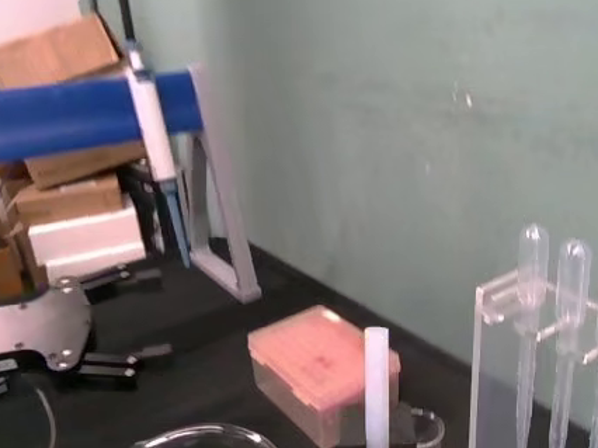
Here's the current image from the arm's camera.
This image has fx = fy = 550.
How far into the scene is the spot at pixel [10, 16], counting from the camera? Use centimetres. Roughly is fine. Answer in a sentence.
The depth of the spot at pixel [10, 16] is 224 cm.
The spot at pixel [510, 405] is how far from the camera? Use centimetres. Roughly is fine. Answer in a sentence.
The spot at pixel [510, 405] sits 30 cm from the camera.
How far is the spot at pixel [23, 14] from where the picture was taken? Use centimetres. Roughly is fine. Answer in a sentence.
The spot at pixel [23, 14] sits 226 cm from the camera.
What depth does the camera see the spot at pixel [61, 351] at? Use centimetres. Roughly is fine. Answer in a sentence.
Measured from the camera, the spot at pixel [61, 351] is 38 cm away.
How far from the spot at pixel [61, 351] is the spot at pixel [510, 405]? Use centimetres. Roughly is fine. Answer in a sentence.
The estimated distance from the spot at pixel [61, 351] to the spot at pixel [510, 405] is 29 cm.
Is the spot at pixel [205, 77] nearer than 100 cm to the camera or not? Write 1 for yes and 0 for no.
1
